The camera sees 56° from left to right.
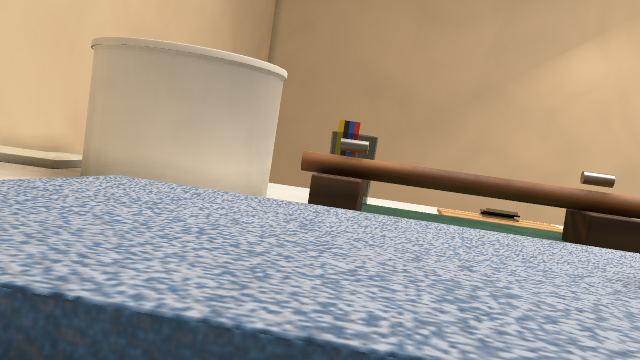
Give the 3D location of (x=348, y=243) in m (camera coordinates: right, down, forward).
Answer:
(0.015, 0.033, 0.317)

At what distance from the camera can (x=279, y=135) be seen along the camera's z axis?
3059 mm

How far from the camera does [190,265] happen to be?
20.9 centimetres

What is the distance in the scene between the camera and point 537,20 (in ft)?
9.471

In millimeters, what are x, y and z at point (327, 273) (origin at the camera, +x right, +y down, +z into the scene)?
(3, 35, 229)

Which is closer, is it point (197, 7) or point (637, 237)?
point (637, 237)

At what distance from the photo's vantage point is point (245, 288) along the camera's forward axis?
0.187 meters

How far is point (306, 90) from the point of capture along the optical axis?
3036 mm

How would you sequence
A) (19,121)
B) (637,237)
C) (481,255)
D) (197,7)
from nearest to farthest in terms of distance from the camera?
(481,255) → (637,237) → (19,121) → (197,7)

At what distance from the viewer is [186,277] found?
19.1 centimetres

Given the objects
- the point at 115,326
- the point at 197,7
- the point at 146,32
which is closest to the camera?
the point at 115,326

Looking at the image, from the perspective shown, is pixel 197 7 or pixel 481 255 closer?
pixel 481 255

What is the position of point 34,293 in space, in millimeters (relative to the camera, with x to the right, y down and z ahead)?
(-73, 29, 155)

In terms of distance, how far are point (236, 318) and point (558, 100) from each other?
2994mm

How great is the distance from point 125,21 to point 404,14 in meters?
1.758

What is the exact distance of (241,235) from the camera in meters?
0.293

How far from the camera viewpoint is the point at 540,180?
9.526 feet

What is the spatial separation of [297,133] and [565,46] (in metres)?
1.351

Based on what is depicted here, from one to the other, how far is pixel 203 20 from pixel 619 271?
189.4 centimetres

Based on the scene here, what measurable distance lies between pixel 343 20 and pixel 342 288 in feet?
9.578

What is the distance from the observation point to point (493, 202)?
115.51 inches

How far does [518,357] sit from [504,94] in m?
2.921

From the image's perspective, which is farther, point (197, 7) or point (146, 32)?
point (197, 7)
